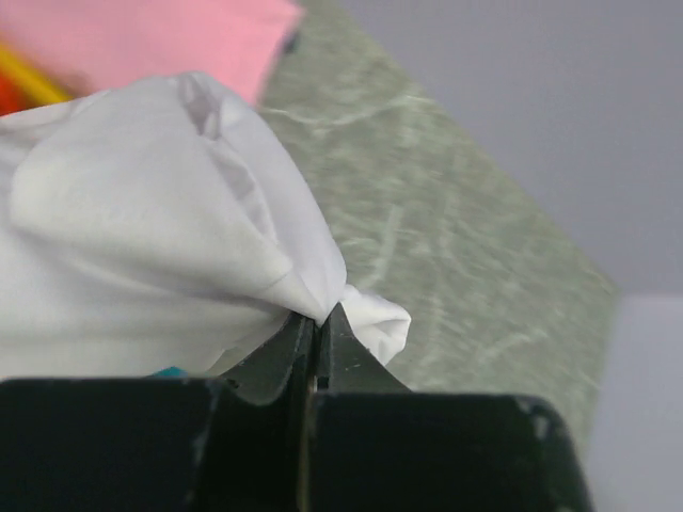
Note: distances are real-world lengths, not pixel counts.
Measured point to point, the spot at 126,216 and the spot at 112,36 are 246 mm apart.
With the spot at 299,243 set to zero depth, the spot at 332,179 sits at 340 mm.
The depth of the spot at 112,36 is 305 mm.
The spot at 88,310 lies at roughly 149 mm from the camera.
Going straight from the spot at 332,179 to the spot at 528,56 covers 265 mm.
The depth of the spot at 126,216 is 136 mm.
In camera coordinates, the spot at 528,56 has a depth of 473 mm.
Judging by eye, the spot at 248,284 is 135 mm from the camera.
